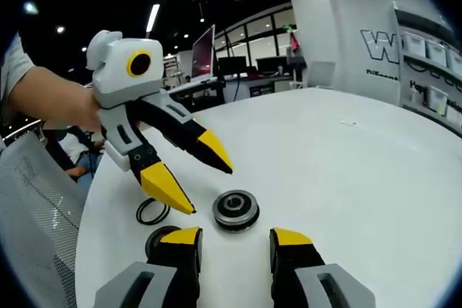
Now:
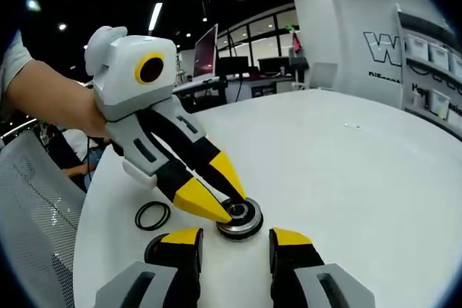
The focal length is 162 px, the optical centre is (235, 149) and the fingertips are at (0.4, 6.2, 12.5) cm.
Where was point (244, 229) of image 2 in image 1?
[241, 220]
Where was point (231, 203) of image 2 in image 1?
[228, 196]
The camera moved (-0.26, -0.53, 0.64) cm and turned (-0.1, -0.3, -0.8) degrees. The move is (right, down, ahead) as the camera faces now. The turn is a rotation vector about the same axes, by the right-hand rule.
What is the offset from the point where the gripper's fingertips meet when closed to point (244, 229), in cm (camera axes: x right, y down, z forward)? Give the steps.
Same point in image 1: (241, 220)
Lens distortion: small
Without the rotation = (241, 220) rotated by (0.1, 0.3, 0.8) degrees = (241, 220)
Disparity in y = 220 - 229 = -9 px, too small to triangulate
Estimated depth ≈ 11.9 cm
Right of the camera ≈ 0.7 cm
Down from the camera ≈ 6.4 cm
From the fingertips = (right, down, depth) - fingertips = (0.7, 6.4, 11.9) - (0.4, 6.2, 12.5) = (0.3, 0.2, -0.6) cm
Between the fingers? yes
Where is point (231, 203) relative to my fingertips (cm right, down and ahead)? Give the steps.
Same point in image 1: (228, 196)
Lens distortion: small
Without the rotation = (228, 196) rotated by (0.1, 0.3, 0.8) degrees = (228, 196)
Disparity in y = 196 - 203 = -7 px, too small to triangulate
Estimated depth ≈ 14.2 cm
Right of the camera ≈ -0.5 cm
Down from the camera ≈ 5.0 cm
From the fingertips = (right, down, depth) - fingertips = (-0.5, 5.0, 14.2) - (0.4, 6.2, 12.5) = (-0.9, -1.2, 1.7) cm
Between the fingers? no
